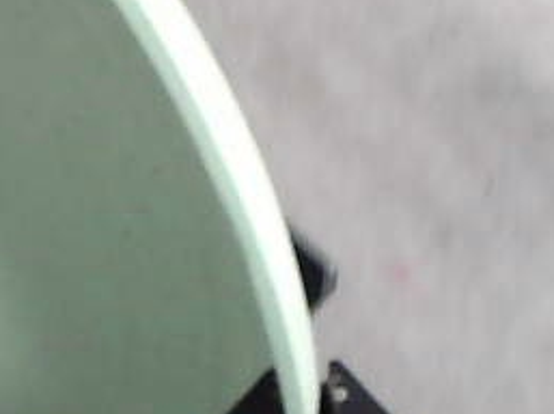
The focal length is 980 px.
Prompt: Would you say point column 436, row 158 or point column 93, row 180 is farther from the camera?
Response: Point column 436, row 158.

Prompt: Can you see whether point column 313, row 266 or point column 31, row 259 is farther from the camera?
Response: Point column 313, row 266.

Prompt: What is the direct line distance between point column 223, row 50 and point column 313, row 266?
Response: 0.187 m.

